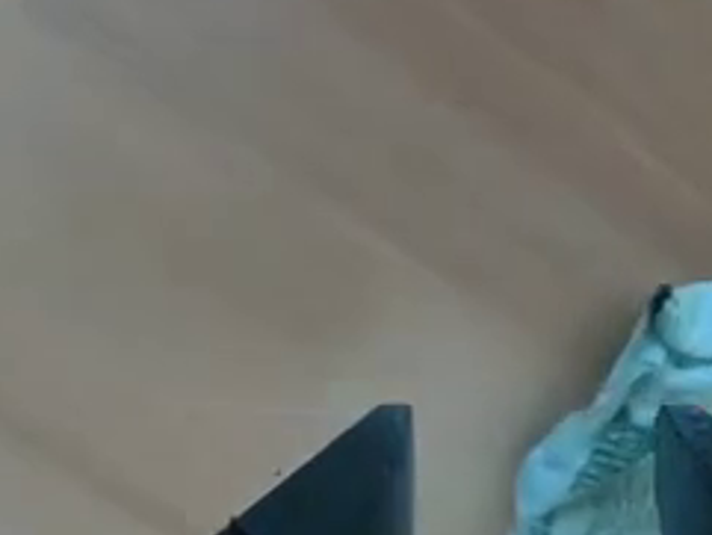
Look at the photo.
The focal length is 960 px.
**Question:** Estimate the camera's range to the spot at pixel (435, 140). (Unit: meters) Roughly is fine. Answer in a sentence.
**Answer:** The camera is separated from the spot at pixel (435, 140) by 0.11 m.

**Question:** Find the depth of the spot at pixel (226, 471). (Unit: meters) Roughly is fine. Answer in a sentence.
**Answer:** From the lens, the spot at pixel (226, 471) is about 0.12 m away.

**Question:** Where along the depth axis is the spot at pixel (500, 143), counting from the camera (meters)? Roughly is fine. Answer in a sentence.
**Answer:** The estimated depth of the spot at pixel (500, 143) from the camera is 0.10 m.

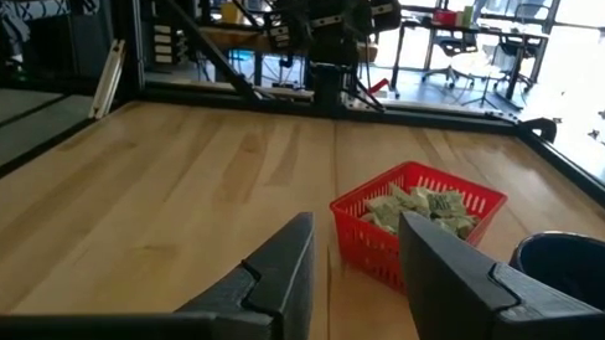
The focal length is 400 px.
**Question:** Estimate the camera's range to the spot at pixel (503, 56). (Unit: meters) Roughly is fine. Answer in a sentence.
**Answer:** The camera is separated from the spot at pixel (503, 56) by 4.00 m.

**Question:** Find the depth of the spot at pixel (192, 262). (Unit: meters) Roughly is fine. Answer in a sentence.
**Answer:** From the lens, the spot at pixel (192, 262) is about 0.35 m away.

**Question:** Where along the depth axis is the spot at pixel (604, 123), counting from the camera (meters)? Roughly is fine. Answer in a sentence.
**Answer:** The estimated depth of the spot at pixel (604, 123) from the camera is 3.44 m.

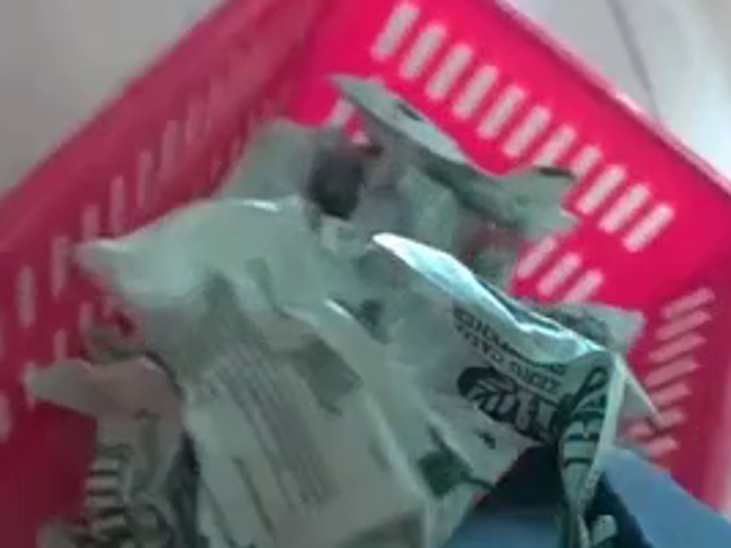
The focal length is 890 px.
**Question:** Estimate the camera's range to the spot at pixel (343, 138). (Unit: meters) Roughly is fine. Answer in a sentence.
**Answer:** The camera is separated from the spot at pixel (343, 138) by 0.20 m.

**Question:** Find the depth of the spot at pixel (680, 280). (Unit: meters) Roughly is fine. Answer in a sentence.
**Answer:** From the lens, the spot at pixel (680, 280) is about 0.20 m away.

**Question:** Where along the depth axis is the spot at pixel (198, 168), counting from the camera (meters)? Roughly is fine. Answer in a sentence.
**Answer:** The estimated depth of the spot at pixel (198, 168) from the camera is 0.16 m.

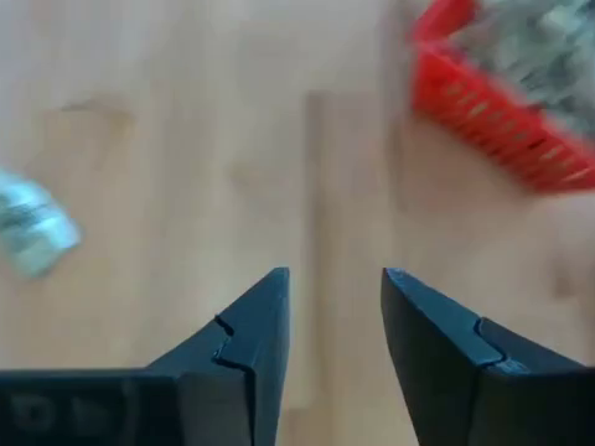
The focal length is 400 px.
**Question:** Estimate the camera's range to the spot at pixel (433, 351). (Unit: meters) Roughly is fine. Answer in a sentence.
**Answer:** The camera is separated from the spot at pixel (433, 351) by 0.07 m.

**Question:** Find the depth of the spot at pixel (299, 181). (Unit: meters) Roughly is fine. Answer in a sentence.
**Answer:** From the lens, the spot at pixel (299, 181) is about 0.20 m away.

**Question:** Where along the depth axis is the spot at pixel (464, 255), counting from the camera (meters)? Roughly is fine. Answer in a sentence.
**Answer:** The estimated depth of the spot at pixel (464, 255) from the camera is 0.20 m.

